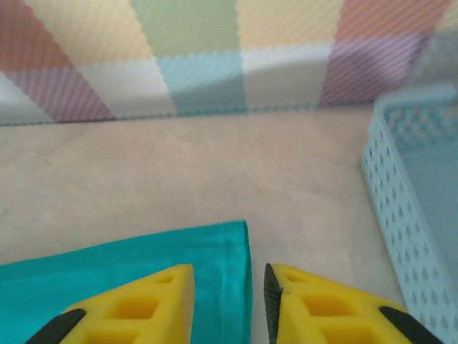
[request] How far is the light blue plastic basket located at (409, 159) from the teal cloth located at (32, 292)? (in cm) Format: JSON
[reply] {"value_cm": 37.5}
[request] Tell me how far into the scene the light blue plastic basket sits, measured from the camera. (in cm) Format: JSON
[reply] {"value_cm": 27.3}
